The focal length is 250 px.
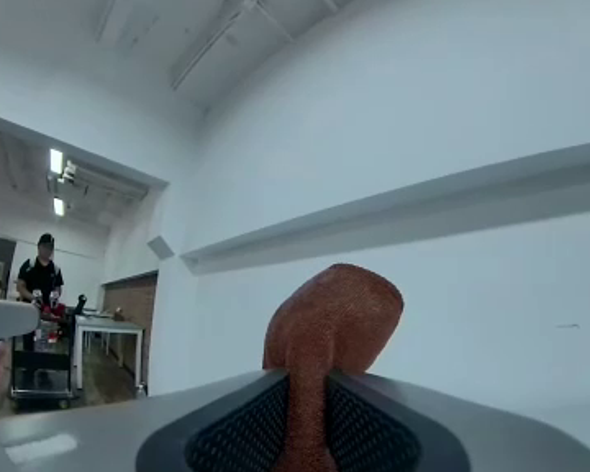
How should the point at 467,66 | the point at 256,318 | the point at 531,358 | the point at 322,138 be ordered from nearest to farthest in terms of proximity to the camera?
1. the point at 531,358
2. the point at 467,66
3. the point at 322,138
4. the point at 256,318

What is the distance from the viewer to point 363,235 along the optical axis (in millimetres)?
993

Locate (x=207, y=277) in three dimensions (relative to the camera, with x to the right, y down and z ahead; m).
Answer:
(-0.651, 0.304, 1.773)

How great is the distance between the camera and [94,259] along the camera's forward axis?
488.4 centimetres

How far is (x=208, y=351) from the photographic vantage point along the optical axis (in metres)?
1.549

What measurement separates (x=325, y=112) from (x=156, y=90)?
1.788 meters

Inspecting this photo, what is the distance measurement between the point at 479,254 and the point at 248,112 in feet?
5.457

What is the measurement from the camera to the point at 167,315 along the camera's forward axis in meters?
1.706

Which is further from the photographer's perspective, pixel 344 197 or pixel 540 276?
pixel 344 197

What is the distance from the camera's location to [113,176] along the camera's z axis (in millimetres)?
3040

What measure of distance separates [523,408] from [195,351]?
74.62 inches

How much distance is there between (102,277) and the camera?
4861 mm

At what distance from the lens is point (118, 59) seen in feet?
5.558

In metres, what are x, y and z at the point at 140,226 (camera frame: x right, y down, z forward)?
(-2.155, -0.143, 3.181)

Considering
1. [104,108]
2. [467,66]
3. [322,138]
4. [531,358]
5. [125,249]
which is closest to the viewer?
[531,358]

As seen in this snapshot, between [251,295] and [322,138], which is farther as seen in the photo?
[251,295]

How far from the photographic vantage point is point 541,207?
56.3 centimetres

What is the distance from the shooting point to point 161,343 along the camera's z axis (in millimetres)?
1678

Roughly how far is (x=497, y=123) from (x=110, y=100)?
2477mm

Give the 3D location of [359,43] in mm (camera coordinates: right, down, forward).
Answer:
(321, -1020, 1100)

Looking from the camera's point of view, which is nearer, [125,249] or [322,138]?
[322,138]

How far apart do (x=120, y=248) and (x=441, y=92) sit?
190.22 inches

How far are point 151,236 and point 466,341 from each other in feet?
7.208
